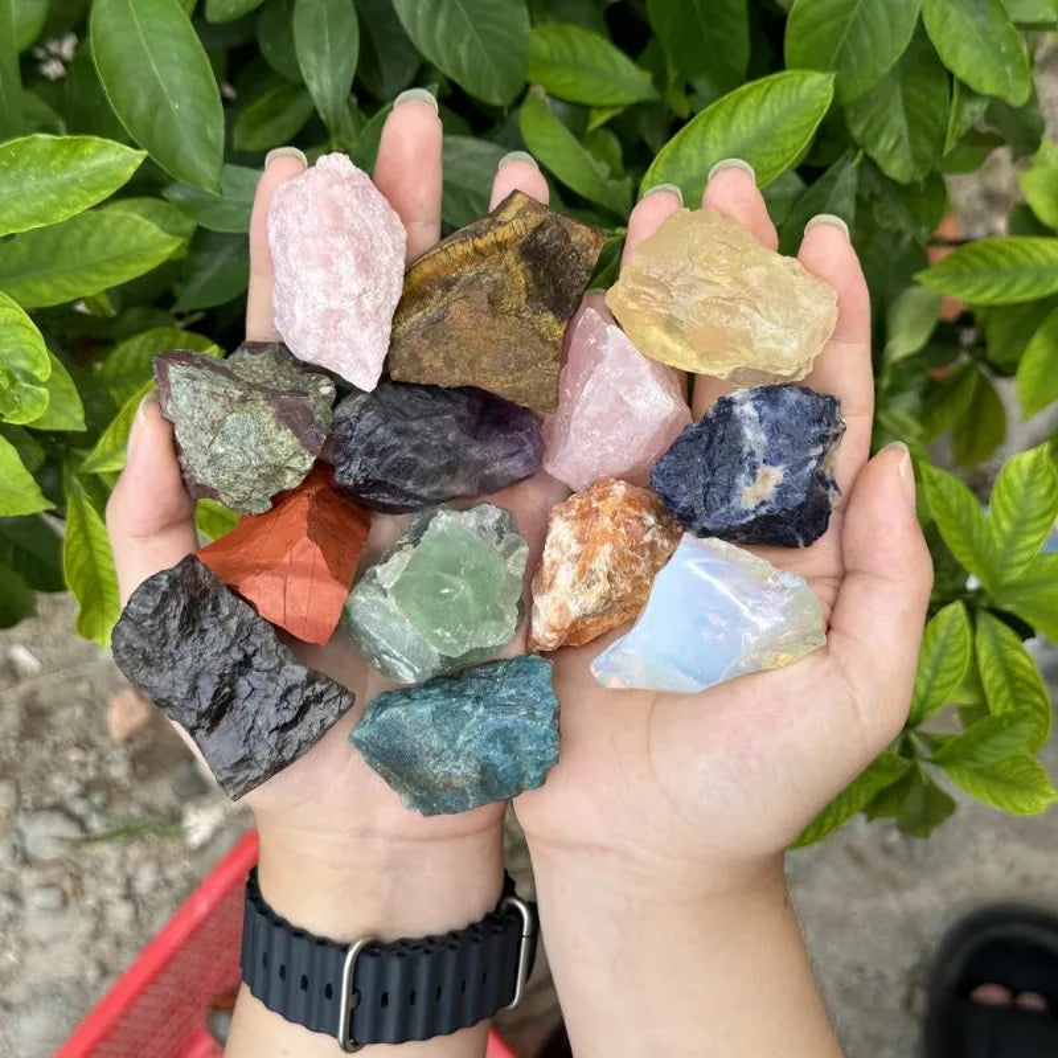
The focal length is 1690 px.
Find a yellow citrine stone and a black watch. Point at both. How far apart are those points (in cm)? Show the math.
Yellow citrine stone: pixel (722, 302), depth ≈ 36.8 cm
Black watch: pixel (388, 974), depth ≈ 35.9 cm
Gap across the image ≈ 16.1 cm
Depth gap = 36.8 − 35.9 = 0.9 cm
Straight-line distance = √(gap across the image² + depth gap²) = √(16.1² + 0.9²) = 16.1 cm
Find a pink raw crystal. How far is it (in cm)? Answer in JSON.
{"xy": [337, 269], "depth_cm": 36.2}
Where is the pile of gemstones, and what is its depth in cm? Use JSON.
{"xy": [458, 441], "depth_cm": 37.1}
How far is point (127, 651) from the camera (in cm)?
35.0
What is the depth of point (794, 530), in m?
0.349
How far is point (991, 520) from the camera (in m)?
0.347
